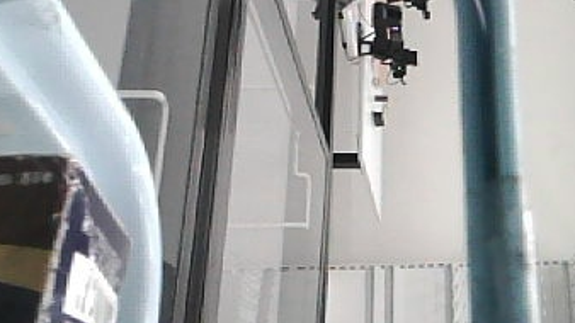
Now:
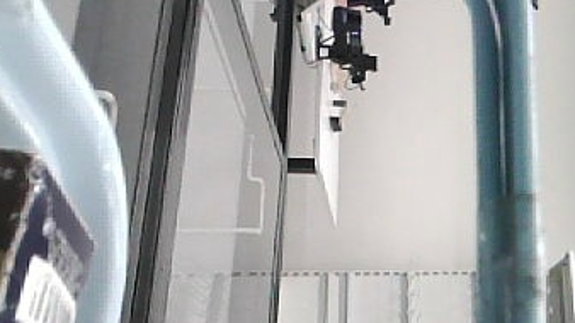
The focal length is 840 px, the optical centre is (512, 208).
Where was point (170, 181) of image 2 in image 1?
[220, 178]
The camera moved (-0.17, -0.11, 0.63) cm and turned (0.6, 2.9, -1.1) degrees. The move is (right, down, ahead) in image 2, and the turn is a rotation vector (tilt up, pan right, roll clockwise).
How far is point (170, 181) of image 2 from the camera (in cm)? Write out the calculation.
In image 1: (220, 178)
Lens distortion: small
With the camera's turn undone = (220, 178) rotated by (-0.6, -2.9, 1.1) degrees = (172, 180)
Shift in x = 172 - 170 = 2 px, too small to triangulate
Depth by eye ≈ 92.6 cm
